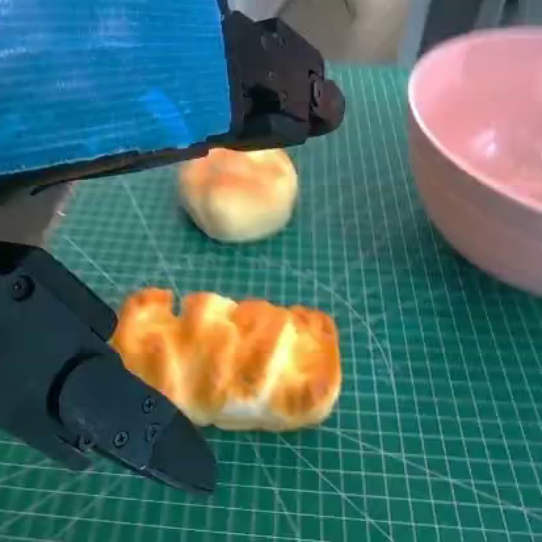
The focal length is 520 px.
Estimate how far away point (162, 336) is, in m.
0.23
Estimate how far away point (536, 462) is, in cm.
23.1
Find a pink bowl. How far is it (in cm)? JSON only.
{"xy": [533, 118], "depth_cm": 35.1}
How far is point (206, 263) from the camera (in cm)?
31.8
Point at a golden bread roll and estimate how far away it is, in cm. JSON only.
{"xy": [248, 365], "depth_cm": 22.0}
